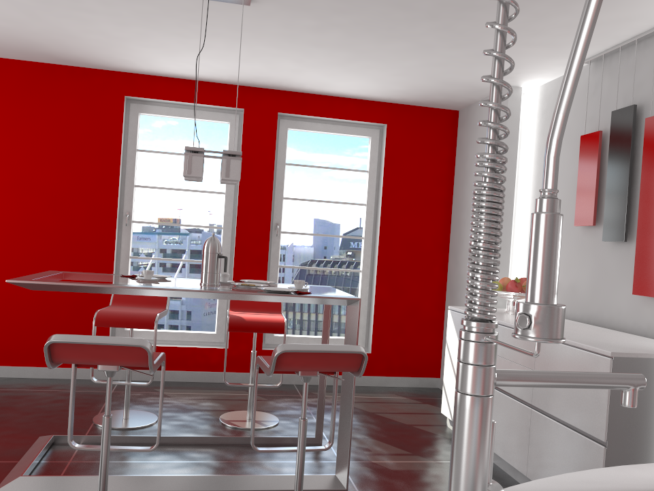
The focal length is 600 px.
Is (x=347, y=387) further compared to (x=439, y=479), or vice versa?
(x=439, y=479)

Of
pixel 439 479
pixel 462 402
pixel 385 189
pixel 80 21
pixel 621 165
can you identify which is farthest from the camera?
pixel 385 189

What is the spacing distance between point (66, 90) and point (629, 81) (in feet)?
13.8

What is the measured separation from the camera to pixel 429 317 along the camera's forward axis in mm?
5642

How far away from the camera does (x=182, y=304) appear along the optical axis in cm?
531

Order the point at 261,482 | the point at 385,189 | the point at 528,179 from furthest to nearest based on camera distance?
the point at 385,189 > the point at 528,179 > the point at 261,482

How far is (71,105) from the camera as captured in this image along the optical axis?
5.00m

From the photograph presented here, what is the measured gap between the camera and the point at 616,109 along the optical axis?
378cm

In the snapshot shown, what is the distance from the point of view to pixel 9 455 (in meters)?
3.26

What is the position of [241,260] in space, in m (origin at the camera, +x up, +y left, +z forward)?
(-0.13, 0.75, 5.29)

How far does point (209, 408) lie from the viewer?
4442mm

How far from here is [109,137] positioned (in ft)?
16.6

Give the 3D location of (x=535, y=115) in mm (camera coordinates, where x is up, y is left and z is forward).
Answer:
(1012, -1621, 4731)

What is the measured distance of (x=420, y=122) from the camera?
5.59 meters

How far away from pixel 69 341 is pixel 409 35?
8.88ft

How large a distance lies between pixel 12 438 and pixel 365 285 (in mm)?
3151

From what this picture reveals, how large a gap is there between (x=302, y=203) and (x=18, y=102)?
2499 millimetres

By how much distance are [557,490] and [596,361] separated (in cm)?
193

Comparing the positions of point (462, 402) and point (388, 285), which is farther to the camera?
point (388, 285)

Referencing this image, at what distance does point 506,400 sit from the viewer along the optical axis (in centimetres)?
350

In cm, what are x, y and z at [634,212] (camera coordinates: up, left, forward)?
(19, -180, 356)

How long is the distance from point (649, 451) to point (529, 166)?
2.58 meters

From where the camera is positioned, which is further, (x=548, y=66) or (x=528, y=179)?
(x=528, y=179)
